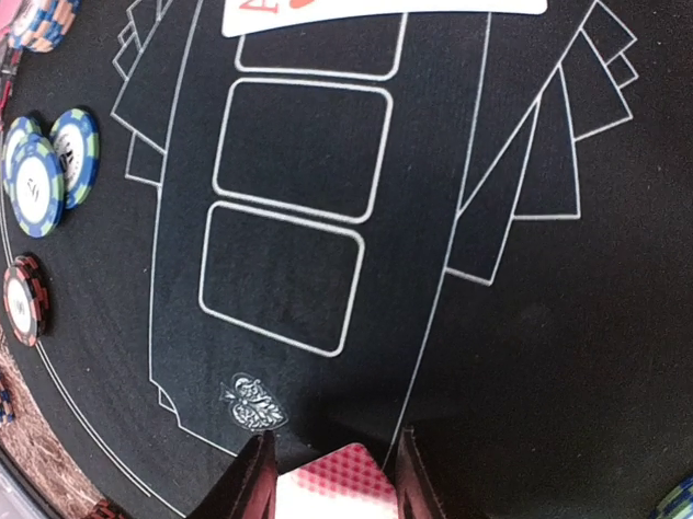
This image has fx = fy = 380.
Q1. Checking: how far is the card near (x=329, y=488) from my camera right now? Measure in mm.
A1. 99 millimeters.

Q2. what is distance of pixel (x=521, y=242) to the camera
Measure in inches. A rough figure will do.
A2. 3 inches.

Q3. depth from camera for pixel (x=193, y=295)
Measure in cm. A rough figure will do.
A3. 11 centimeters.

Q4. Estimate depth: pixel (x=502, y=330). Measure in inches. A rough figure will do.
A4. 3 inches.

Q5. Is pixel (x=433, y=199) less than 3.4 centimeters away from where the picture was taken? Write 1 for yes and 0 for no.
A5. 0

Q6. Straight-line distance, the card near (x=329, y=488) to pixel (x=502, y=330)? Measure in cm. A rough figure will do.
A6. 7 centimeters.

